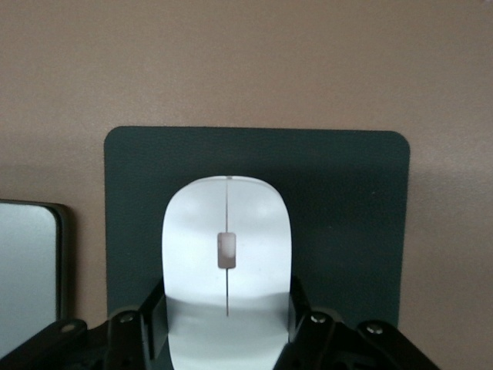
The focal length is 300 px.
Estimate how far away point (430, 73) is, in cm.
15.4
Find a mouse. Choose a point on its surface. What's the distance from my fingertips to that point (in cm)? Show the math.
Where the fingertips would meet: pixel (230, 301), depth ≈ 16.4 cm
Mouse: pixel (226, 227), depth ≈ 12.5 cm
Forward = object depth − fingertip depth = 12.5 − 16.4 = -3.9 cm
Right of the fingertips ≈ 0.1 cm
Down from the fingertips ≈ -4.6 cm
Total distance = √(forward² + right² + down²) = √((-3.9)² + 0.1² + (-4.6)²) = 6.0 cm
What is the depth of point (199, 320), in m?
0.133
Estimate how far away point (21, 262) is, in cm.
15.5
